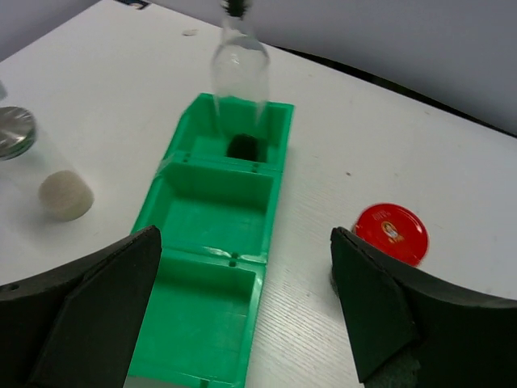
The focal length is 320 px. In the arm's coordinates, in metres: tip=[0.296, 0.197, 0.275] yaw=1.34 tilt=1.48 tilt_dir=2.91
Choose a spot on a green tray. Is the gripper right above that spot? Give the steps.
Green tray: pixel (211, 202)
Going straight down, the gripper lands at: (253, 322)
Gap right in the image ≈ -0.065 m
Gap up in the image ≈ 0.181 m
Image right, in the arm's axes = (cos(yaw), sin(yaw)) = (cos(1.34), sin(1.34)) = (0.229, 0.973)
Image up, in the arm's axes = (-sin(yaw), cos(yaw)) = (-0.973, 0.229)
Move = gap right * image right + gap up * image up = -0.065 * (0.229, 0.973) + 0.181 * (-0.973, 0.229) = (-0.191, -0.022) m
Goal = tip + move = (0.296, 0.197) + (-0.191, -0.022) = (0.105, 0.175) m
Distance to move = sqrt((-0.191)^2 + (-0.022)^2) = 0.192 m
Lined up (within 0.02 m)? 0.192 >= 0.02, so no
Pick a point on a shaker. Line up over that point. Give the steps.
Shaker: pixel (33, 163)
Going straight down, the gripper lands at: (253, 322)
Gap right in the image ≈ -0.247 m
Gap up in the image ≈ 0.157 m
Image right, in the arm's axes = (cos(yaw), sin(yaw)) = (cos(1.34), sin(1.34)) = (0.229, 0.973)
Image up, in the arm's axes = (-sin(yaw), cos(yaw)) = (-0.973, 0.229)
Move = gap right * image right + gap up * image up = -0.247 * (0.229, 0.973) + 0.157 * (-0.973, 0.229) = (-0.209, -0.204) m
Goal = tip + move = (0.296, 0.197) + (-0.209, -0.204) = (0.087, -0.007) m
Distance to move = sqrt((-0.209)^2 + (-0.204)^2) = 0.292 m
Lined up before moving (within 0.02 m)? 0.292 >= 0.02, so no
